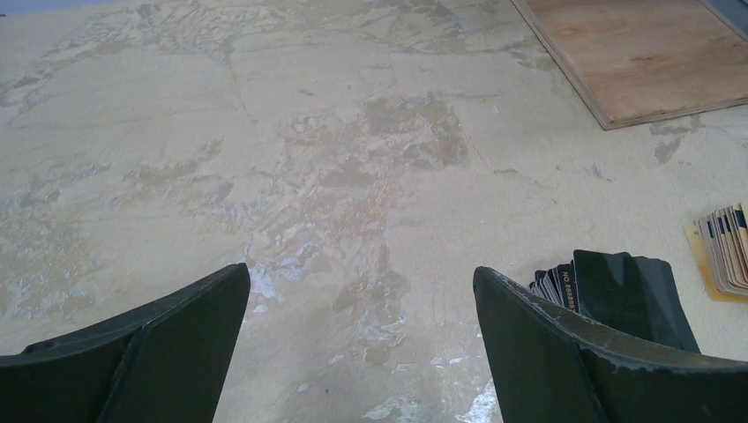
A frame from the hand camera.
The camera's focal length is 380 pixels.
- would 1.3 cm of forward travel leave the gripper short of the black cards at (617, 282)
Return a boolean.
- True
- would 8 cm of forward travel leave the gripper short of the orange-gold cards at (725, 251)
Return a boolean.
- False
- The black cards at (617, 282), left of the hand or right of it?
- Right, judging by the image.
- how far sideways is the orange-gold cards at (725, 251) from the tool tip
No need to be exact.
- Should be 9 in to the right.
